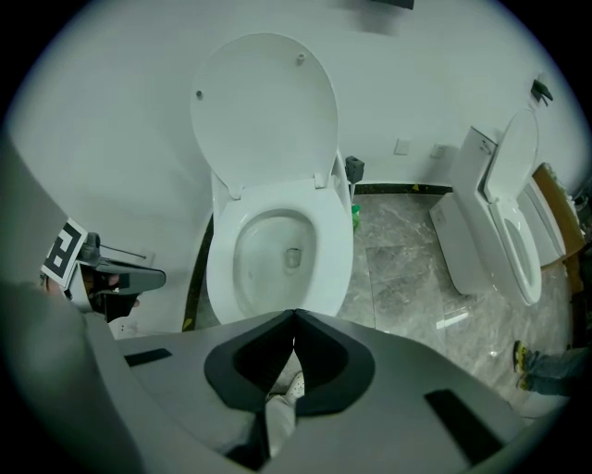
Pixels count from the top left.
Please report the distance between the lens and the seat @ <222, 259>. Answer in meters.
0.344
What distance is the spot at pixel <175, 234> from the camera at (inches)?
25.8
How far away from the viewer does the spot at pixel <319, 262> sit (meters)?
0.292
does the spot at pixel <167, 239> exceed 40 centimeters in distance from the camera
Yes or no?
Yes.
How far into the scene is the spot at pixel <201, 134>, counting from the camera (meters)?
0.283
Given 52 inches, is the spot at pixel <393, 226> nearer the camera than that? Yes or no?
Yes.
